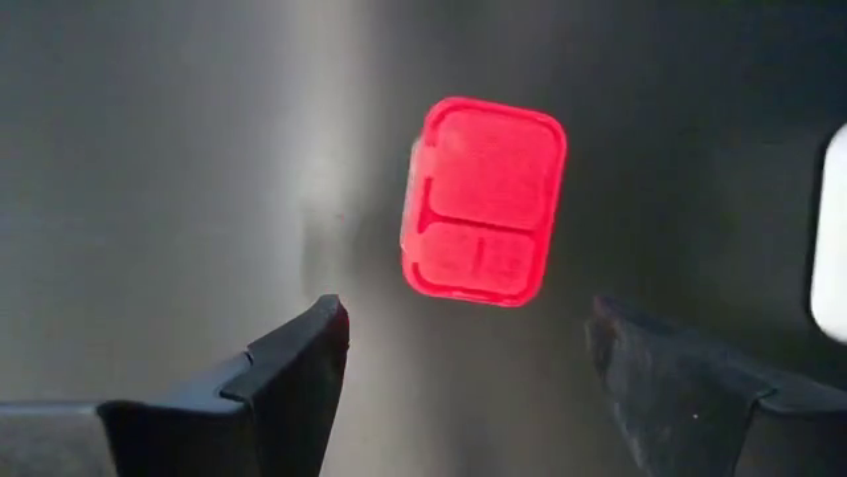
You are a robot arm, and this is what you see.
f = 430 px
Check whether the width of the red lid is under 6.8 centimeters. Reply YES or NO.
YES
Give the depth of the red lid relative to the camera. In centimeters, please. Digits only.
13.3
